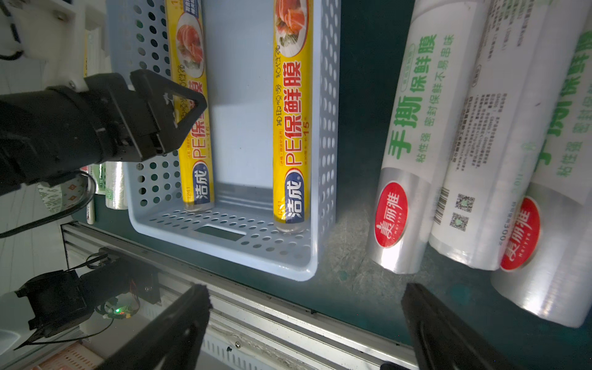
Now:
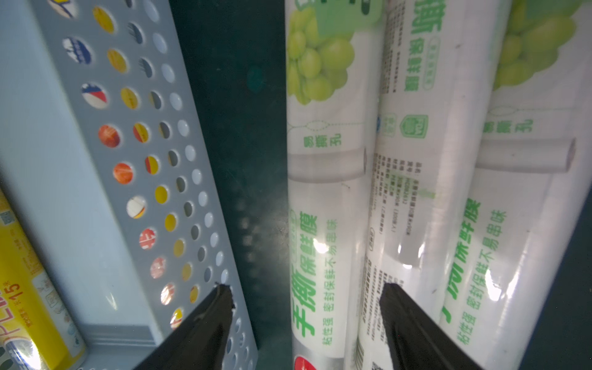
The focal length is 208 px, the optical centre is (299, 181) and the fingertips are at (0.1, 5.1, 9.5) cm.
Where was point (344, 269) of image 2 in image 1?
[451, 87]
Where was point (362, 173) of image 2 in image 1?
[481, 3]
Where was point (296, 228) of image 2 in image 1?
[412, 57]
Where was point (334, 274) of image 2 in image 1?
[441, 89]
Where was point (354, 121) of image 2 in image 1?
out of view
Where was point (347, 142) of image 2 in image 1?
out of view
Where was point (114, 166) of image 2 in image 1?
out of view
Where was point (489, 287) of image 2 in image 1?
out of view
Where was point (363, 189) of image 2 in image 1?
[480, 14]
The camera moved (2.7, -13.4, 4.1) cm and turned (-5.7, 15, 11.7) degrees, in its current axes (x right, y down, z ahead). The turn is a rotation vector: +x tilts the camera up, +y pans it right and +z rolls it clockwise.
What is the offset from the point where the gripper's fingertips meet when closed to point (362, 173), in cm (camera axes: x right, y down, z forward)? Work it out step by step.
In image 1: (481, 3)
Lens distortion: small
Without the rotation = (481, 3) rotated by (5.7, -15, -11.7) degrees = (377, -31)
Disparity in y = -31 - 173 = -204 px
Pixels from centre = -31 - 181 = -212 px
Depth = (focal length * move down - pixels from centre * move ahead) / disparity = (208 * (-13.4) - (-212) * 4.1) / (-204) = (-2787.2 - (-869.2)) / (-204) = -1918 / (-204) = 9.4 cm
Right of the camera = (x - centre x) * depth / focal length = (362 - 299) * 9.4 / 208 = 2.8 cm
Down from the camera = (y - centre y) * depth / focal length = (173 - 181) * 9.4 / 208 = -0.4 cm
Offset = (right, down, depth) - fingertips = (2.8, -0.4, 9.4) - (0.1, 5.1, 9.5) = (2.7, -5.5, -0.1) cm
If I closed now, would that point be between the fingertips? no
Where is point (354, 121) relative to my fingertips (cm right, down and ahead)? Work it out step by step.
In image 1: out of view, so can't triangulate
Depth by eye ~ 9.4 cm
Right of the camera ~ 2.5 cm
Down from the camera ~ -2.5 cm
Offset = (right, down, depth) - fingertips = (2.5, -2.5, 9.4) - (0.1, 5.1, 9.5) = (2.4, -7.6, -0.1) cm
If I closed now, would that point be between the fingertips? no
